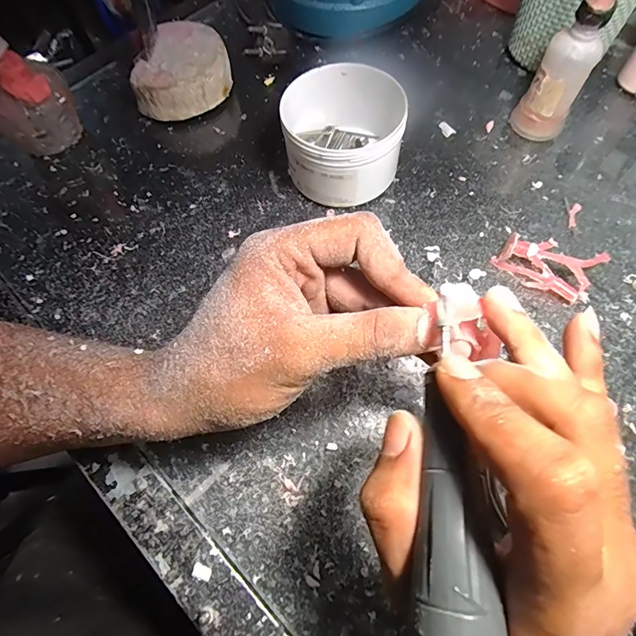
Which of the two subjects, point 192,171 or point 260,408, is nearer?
point 260,408

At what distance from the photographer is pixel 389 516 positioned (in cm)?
12.9

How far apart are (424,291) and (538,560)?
0.099 m

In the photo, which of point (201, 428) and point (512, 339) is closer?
point (512, 339)

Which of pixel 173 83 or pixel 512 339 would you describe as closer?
pixel 512 339

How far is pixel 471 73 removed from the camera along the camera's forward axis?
394mm

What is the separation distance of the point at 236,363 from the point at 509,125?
34.0cm

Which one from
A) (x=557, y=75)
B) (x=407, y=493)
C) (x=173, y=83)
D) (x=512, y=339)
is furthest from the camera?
(x=173, y=83)

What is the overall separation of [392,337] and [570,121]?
332mm

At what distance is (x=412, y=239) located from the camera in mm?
312

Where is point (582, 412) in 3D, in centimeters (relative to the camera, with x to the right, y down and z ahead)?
(7.8, 2.8, 11.8)

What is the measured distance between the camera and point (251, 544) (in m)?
0.230

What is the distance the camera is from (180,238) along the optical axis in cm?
32.3

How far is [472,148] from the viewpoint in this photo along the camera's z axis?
349 mm

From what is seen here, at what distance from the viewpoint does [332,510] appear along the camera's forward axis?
236 millimetres

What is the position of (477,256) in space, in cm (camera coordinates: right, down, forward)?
(12.0, -4.7, 30.2)

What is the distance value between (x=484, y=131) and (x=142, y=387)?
1.139ft

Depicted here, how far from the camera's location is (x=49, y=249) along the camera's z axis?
0.325m

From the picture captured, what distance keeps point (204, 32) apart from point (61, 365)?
13.02 inches

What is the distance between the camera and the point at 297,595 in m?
0.219

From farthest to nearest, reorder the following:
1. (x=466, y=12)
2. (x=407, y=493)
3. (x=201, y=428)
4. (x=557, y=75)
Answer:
(x=466, y=12) → (x=557, y=75) → (x=201, y=428) → (x=407, y=493)

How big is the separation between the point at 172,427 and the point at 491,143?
343 mm

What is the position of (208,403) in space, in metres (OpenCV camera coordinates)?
(-0.046, 0.036, 0.168)
